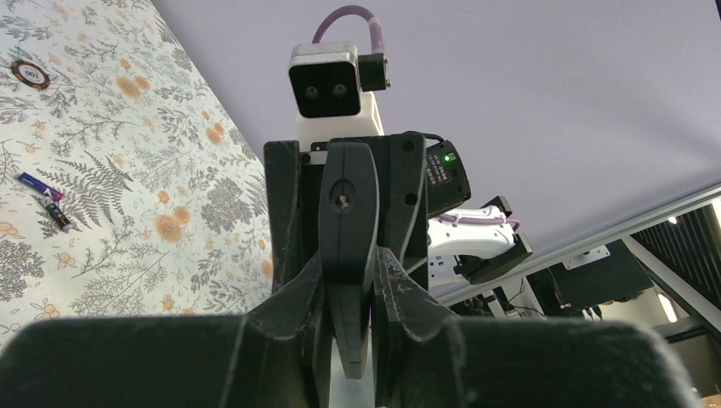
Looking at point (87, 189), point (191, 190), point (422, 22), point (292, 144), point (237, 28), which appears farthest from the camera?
point (237, 28)

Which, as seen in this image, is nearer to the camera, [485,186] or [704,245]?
[485,186]

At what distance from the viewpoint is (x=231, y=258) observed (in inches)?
25.30

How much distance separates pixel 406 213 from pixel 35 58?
0.588m

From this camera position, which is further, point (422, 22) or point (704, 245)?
point (704, 245)

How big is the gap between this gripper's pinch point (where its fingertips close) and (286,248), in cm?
5.3

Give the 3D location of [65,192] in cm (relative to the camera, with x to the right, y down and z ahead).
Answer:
(-36.2, -1.9, 44.0)

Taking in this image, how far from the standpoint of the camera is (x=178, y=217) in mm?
580

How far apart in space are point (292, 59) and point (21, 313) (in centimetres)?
37.1

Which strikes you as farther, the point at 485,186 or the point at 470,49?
the point at 485,186

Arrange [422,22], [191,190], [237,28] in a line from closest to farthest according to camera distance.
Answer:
1. [191,190]
2. [422,22]
3. [237,28]

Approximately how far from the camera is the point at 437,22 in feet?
2.468

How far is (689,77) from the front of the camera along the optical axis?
0.712 meters

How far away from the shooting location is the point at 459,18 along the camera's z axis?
2.434ft

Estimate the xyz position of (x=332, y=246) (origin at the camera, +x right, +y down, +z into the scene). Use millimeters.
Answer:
(-7, 9, 87)

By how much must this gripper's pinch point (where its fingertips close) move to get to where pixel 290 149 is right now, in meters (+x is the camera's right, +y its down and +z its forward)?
(-0.041, -0.054, 0.071)

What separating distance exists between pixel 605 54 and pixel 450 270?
55.6 centimetres

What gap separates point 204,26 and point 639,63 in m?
0.925

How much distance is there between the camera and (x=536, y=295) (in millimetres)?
1057

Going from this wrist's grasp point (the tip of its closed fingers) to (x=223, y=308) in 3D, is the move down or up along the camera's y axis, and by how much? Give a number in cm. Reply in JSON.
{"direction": "down", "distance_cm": 14.1}

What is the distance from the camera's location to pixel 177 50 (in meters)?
0.798

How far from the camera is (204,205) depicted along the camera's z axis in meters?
0.646

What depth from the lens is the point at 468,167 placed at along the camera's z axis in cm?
84.4

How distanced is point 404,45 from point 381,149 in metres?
0.646

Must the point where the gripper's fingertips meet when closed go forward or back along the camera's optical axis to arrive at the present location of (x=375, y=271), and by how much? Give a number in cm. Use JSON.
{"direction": "back", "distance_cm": 3.9}

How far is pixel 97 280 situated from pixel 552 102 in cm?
85.1

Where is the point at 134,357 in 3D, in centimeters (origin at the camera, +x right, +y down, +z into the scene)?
(-2.0, 1.3, 3.1)
